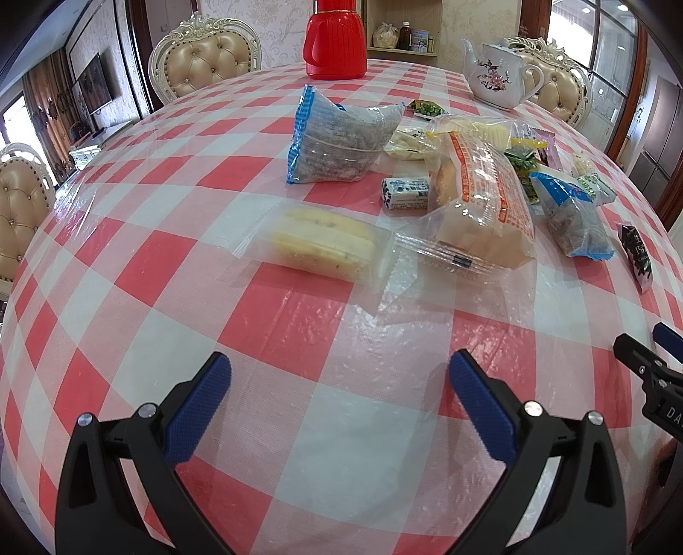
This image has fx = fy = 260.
Query: Depth of the blue-edged grey packet at x=337, y=143 from the viewer? Tell me briefly.
Result: Looks like 16.6 cm.
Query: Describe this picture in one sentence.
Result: Two dark gripper fingers with blue pads reach over a table with a red and white checked cloth, where packaged snacks, a teapot and a red container sit among tufted chairs.
Query: depth of the long orange-print bread bag at x=485, y=201
Tell me briefly.
Result: 10.3 cm or so.
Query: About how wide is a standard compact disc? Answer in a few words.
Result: About 12 centimetres
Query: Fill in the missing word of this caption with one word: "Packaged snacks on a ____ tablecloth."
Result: Checked
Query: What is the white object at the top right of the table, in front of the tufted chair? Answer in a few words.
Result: A teapot with a flower design
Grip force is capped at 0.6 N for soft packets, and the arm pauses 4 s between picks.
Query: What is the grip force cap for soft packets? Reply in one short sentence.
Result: The grip force cap is 0.6 N.
Query: If you stretched a string from the blue-edged grey packet at x=337, y=143 straight to the long orange-print bread bag at x=485, y=201, how long would it be? Tell me briefly.
Result: It's about 11.0 cm.
